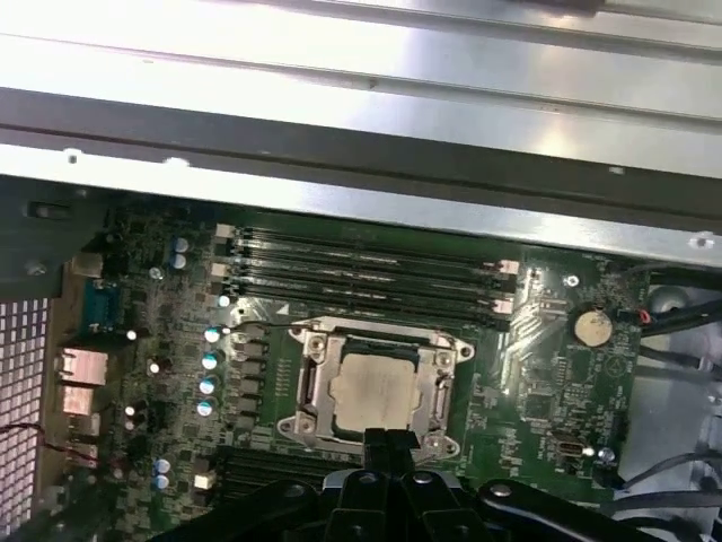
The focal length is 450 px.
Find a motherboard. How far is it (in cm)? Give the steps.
Position in the image: (272, 335)
Endpoints: (111, 366), (625, 421)
Size in the image = √((625 − 111)² + (421 − 366)²) = 517 px
Actual size ≈ 28.4 cm
Distance = focal length × actual size ÷ size in the image = 450 × 28.4 ÷ 517 = 24.7 cm
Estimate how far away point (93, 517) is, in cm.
24.8
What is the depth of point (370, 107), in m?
0.267
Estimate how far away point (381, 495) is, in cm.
10.3
